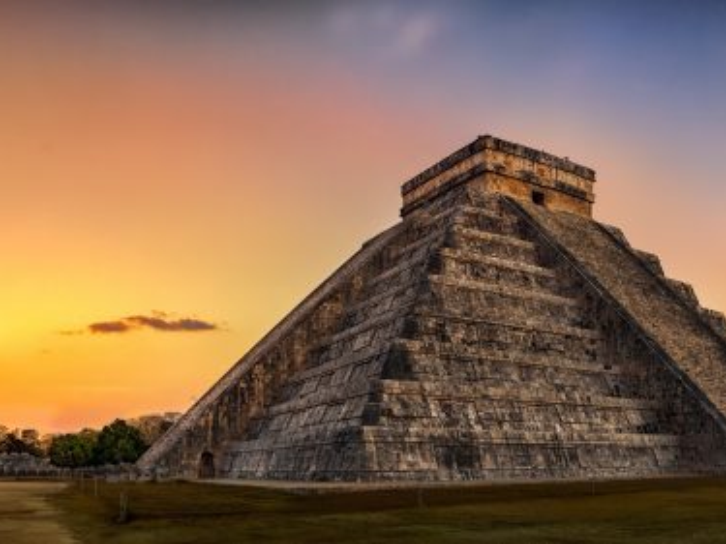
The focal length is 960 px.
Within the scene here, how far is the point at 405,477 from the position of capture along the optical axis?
26.7m

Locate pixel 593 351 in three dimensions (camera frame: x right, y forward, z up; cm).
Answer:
(852, 3500, -295)

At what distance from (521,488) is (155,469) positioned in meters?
16.2

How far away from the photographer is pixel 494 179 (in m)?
44.5

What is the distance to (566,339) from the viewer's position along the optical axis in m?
34.6

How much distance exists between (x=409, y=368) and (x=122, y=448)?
167 feet

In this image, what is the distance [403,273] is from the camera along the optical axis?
38.2 meters

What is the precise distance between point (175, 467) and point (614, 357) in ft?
53.9

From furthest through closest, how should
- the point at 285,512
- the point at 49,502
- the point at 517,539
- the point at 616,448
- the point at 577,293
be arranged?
the point at 577,293 → the point at 616,448 → the point at 49,502 → the point at 285,512 → the point at 517,539

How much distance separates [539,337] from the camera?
33.8 meters

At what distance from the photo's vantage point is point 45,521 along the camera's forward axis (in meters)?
19.6

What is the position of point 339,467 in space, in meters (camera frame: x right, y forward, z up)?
(-0.62, 27.14, -5.46)

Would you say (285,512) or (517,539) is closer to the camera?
(517,539)

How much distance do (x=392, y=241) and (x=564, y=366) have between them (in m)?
14.4

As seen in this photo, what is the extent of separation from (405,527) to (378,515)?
7.09ft

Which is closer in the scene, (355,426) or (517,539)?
(517,539)

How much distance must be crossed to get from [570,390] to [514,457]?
441cm

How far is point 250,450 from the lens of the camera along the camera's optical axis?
1361 inches

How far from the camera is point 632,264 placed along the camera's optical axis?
42598 mm

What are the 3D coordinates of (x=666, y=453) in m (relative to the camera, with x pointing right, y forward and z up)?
(10.15, 31.32, -6.10)

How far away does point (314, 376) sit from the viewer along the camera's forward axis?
115 feet

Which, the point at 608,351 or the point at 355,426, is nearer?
the point at 355,426

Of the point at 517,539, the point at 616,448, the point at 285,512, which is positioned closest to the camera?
the point at 517,539
